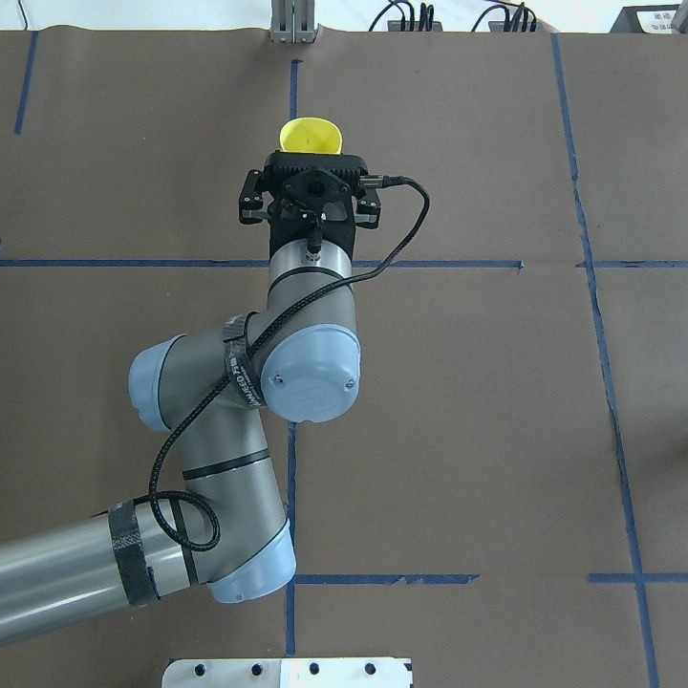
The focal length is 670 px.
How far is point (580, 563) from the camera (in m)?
0.77
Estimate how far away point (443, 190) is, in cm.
94.0
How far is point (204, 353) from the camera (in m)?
0.54
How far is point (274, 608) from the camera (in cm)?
73.9
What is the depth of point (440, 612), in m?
0.75
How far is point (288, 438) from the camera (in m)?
0.81
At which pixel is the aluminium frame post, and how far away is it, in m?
(291, 21), 0.991 m
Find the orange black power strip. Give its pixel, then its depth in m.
(397, 17), 1.149 m
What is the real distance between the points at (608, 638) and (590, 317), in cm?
38.5
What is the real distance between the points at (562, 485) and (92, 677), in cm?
57.1
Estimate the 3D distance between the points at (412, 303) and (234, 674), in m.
0.49
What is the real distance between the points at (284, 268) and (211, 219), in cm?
38.9
